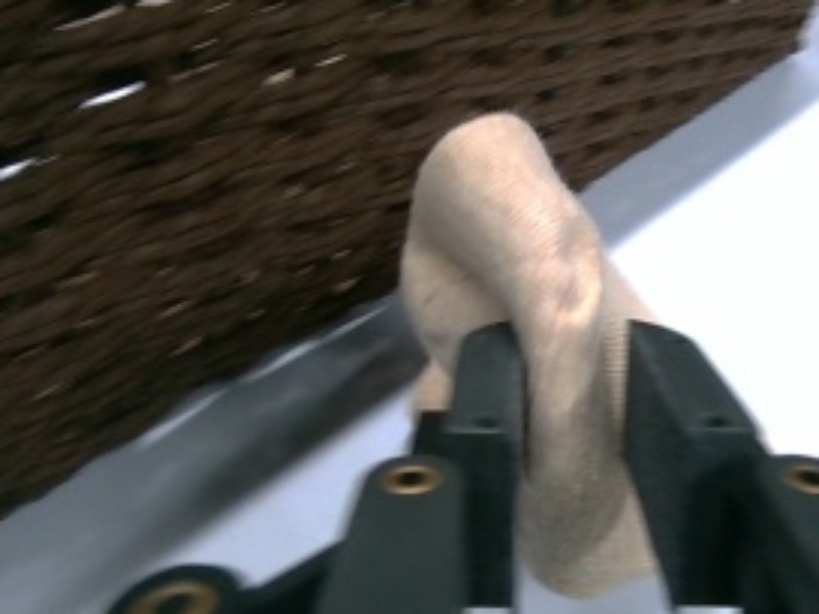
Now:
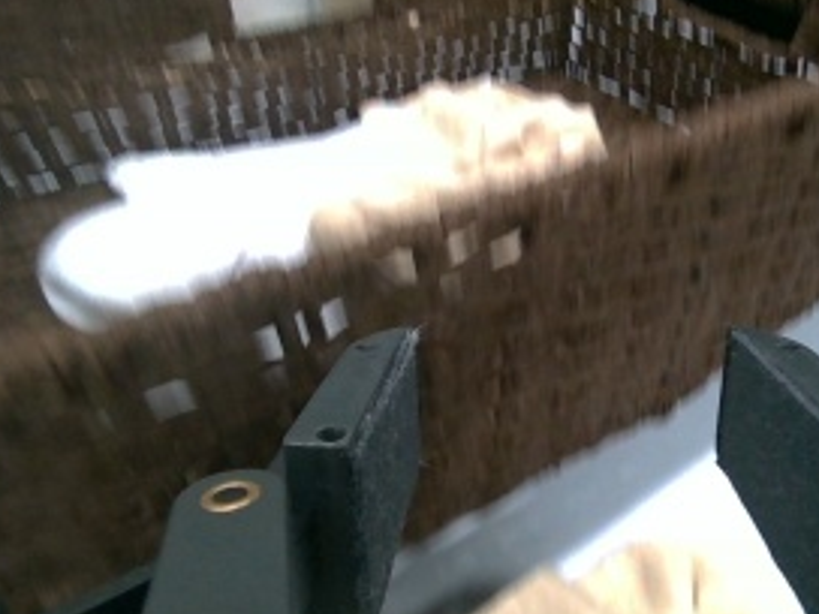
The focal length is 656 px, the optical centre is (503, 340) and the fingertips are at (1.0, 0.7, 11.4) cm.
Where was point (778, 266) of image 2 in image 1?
[669, 25]
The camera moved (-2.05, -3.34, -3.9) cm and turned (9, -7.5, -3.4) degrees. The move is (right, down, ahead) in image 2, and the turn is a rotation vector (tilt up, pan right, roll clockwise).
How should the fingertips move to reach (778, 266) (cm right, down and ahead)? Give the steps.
Same point in image 1: (669, 25)
Lens distortion: small
Without the rotation = (669, 25) rotated by (-9, 7.5, 3.4) degrees = (766, 146)
Disparity in y = 146 - 266 = -120 px
Pixels from centre = 146 - 340 = -194 px
Depth = (focal length * move down - pixels from centre * move ahead) / disparity = (656 * (-3.34) - (-194) * (-3.9)) / (-120) = (-2191.04 - 756.6) / (-120) = -2947.64 / (-120) = 24.6 cm
Right of the camera = (x - centre x) * depth / focal length = (778 - 503) * 24.6 / 656 = 10.3 cm
Down from the camera = (y - centre y) * depth / focal length = (266 - 340) * 24.6 / 656 = -2.8 cm
From the fingertips = (right, down, depth) - fingertips = (10.3, -2.8, 24.6) - (1.0, 0.7, 11.4) = (9.3, -3.5, 13.2) cm
Between the fingers? no
